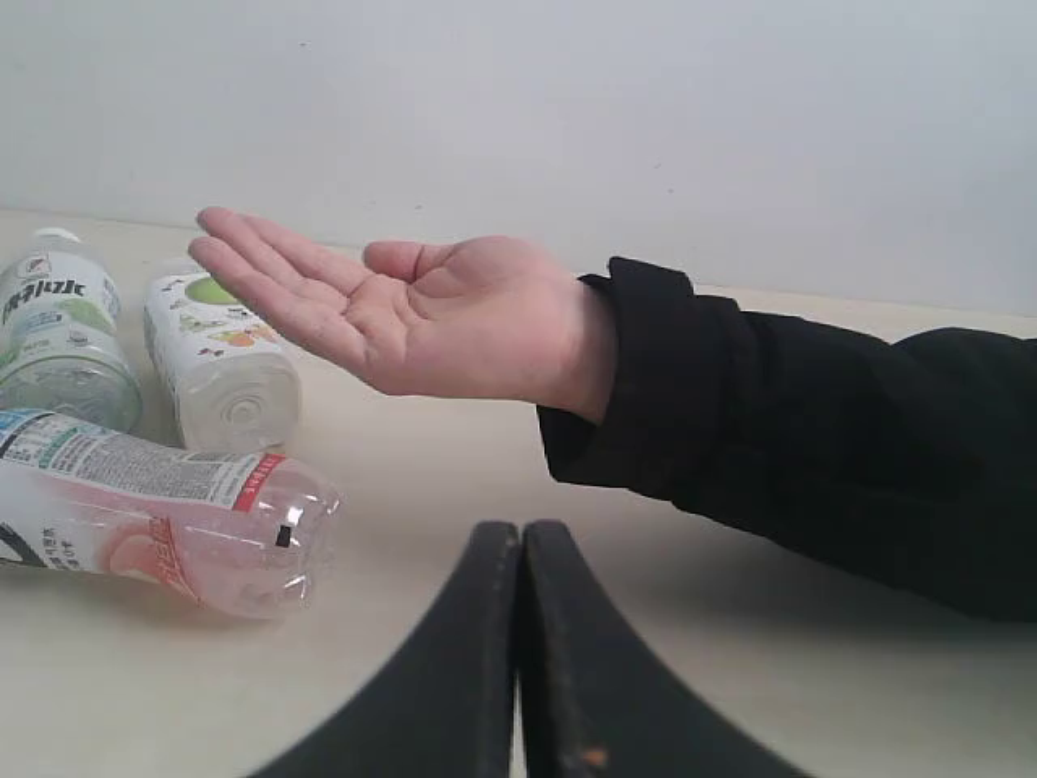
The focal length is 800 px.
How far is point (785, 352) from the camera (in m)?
0.286
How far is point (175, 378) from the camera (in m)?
0.375
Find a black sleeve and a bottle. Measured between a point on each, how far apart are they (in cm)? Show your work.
Black sleeve: at (880, 457), depth ≈ 28.1 cm
Bottle: at (229, 530), depth ≈ 28.9 cm
Gap across the image ≈ 23.2 cm
Depth gap = 28.9 - 28.1 = 0.8 cm
Straight-line distance = √(gap across the image² + depth gap²) = √(23.2² + 0.8²) = 23.2 cm
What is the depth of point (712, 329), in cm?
28.4
